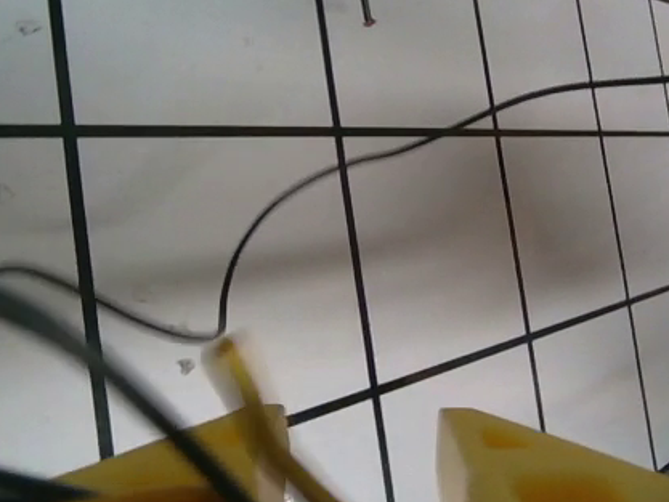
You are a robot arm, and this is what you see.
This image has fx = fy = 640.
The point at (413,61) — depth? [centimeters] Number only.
27
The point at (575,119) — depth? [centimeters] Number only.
35
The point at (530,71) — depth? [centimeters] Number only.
33
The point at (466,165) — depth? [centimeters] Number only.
29
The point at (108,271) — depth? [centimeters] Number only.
19
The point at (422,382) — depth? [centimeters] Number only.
26
